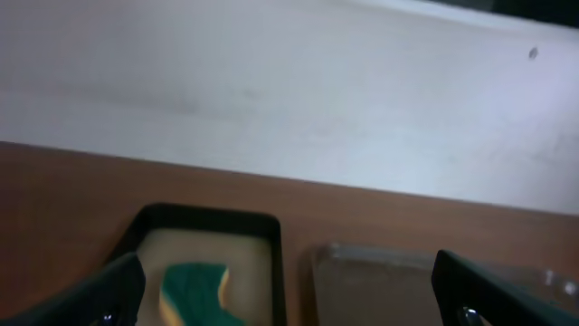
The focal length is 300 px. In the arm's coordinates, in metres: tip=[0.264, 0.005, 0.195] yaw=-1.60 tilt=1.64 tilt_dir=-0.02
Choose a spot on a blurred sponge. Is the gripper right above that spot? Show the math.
Blurred sponge: at (195, 289)
Going straight down, the gripper lands: below the picture
Offset right in the picture: about -0.066 m
Offset up in the picture: about 0.148 m
Picture right, in the arm's axes = (cos(yaw), sin(yaw)) = (cos(-1.60), sin(-1.60)) = (-0.029, -1.000)
Picture up, in the arm's axes = (-sin(yaw), cos(yaw)) = (1.000, -0.029)
Move = offset right * picture right + offset up * picture up = -0.066 * (-0.029, -1.000) + 0.148 * (1.000, -0.029) = (0.150, 0.062) m
Goal = tip + move = (0.264, 0.005) + (0.150, 0.062) = (0.414, 0.067) m
Distance to move = sqrt(0.150^2 + 0.062^2) = 0.162 m
Lined up (within 0.02 m)? 0.162 >= 0.02, so no
